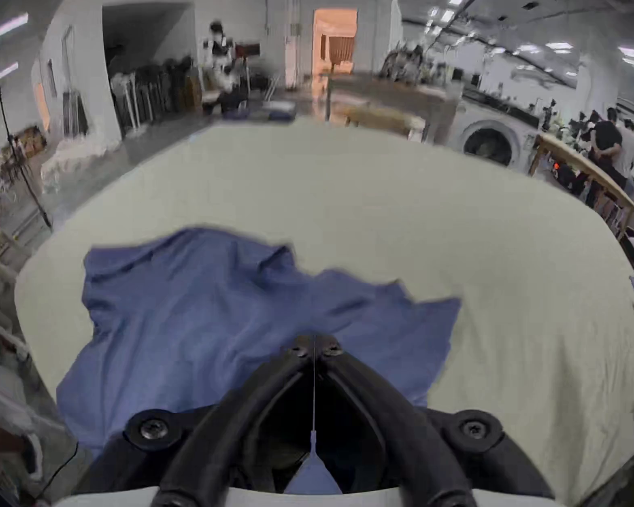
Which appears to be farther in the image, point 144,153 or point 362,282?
point 144,153

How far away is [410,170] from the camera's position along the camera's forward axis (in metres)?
0.575

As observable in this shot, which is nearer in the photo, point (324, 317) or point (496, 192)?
point (324, 317)

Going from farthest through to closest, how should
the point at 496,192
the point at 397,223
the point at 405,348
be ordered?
the point at 496,192 → the point at 397,223 → the point at 405,348

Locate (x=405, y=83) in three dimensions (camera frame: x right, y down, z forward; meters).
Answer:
(0.588, -1.089, 1.154)

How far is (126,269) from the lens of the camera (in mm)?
274

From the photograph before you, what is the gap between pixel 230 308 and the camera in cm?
25.7

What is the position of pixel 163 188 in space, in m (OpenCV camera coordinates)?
(-0.337, -0.136, 0.419)

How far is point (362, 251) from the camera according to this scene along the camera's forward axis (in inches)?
13.67

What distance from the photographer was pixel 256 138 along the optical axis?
628mm

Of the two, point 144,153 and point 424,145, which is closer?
point 424,145

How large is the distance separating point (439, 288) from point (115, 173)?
2.976 m

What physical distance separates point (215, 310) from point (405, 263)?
0.273 m

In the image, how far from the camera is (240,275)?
29.1 cm

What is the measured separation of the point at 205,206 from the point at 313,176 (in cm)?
24.0

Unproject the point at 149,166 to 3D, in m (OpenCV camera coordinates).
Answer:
(-0.462, -0.231, 0.492)

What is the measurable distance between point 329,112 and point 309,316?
5.713 ft

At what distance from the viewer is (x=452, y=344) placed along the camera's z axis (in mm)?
252

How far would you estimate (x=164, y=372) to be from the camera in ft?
0.634

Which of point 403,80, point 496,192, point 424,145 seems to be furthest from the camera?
point 403,80

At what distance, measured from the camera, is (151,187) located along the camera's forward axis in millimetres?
421

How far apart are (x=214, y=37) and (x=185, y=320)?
3831 millimetres

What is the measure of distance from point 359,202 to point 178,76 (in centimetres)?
460.0
